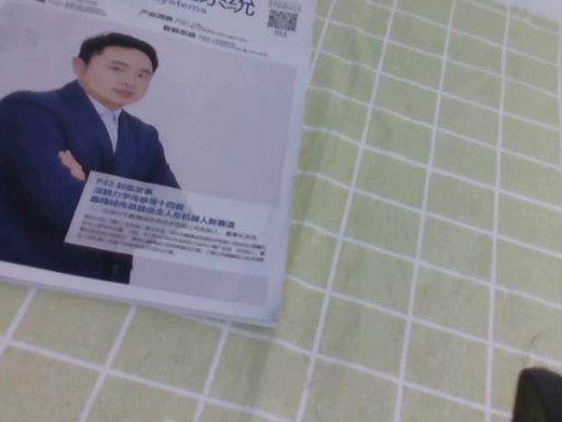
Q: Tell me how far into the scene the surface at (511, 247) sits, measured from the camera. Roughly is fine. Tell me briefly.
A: The surface at (511, 247) sits about 41 centimetres away.
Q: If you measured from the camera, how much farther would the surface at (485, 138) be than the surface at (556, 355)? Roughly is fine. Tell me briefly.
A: Depth difference is 10 centimetres.
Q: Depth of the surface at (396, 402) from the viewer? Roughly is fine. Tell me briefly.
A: The camera is 33 centimetres from the surface at (396, 402).
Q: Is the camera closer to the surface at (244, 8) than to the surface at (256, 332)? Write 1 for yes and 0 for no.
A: 0
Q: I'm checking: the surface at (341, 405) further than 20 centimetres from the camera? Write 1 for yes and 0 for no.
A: 1
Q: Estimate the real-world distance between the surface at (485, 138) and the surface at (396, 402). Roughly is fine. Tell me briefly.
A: Just about 22 centimetres.
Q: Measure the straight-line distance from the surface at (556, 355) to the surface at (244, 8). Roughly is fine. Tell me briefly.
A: I'd say 32 centimetres.
